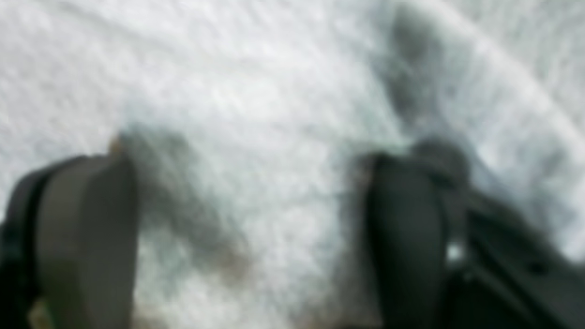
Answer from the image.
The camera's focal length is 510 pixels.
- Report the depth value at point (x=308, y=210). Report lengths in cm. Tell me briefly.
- 10.9 centimeters from the camera.
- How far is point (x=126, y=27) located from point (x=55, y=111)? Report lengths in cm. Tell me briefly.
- Around 2.5 centimeters, point to point.
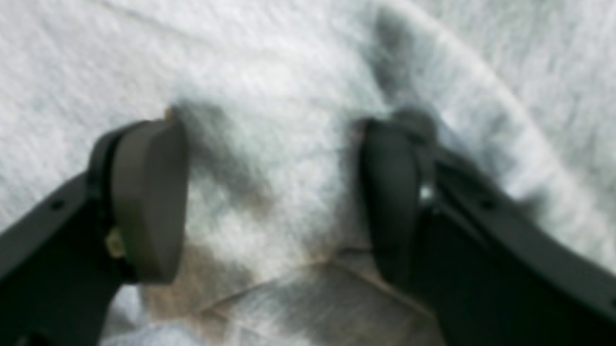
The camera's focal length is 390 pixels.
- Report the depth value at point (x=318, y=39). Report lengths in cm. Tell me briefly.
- 14.8 centimeters from the camera.
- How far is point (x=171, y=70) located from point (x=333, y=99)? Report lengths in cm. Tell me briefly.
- Around 6.1 centimeters, point to point.
